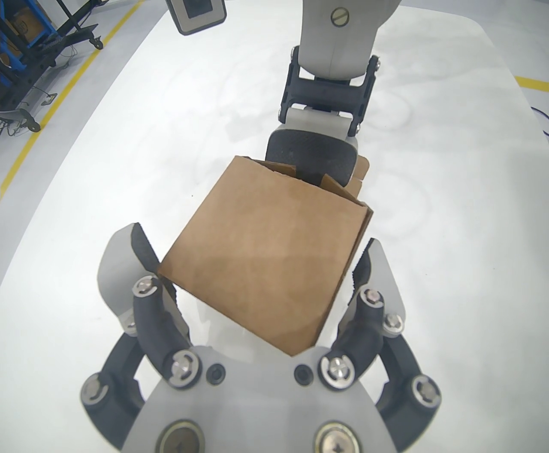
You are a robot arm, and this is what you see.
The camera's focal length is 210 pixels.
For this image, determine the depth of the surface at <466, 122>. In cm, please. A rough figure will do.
The depth is 22 cm.
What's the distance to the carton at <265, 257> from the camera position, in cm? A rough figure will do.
It's 10 cm away.
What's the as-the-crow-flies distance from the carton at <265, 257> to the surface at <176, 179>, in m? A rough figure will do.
0.17 m or so.
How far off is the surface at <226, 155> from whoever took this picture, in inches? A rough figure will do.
It's about 9 in away.
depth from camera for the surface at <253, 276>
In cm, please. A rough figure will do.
The camera is 9 cm from the surface at <253, 276>.
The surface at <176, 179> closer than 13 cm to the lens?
no
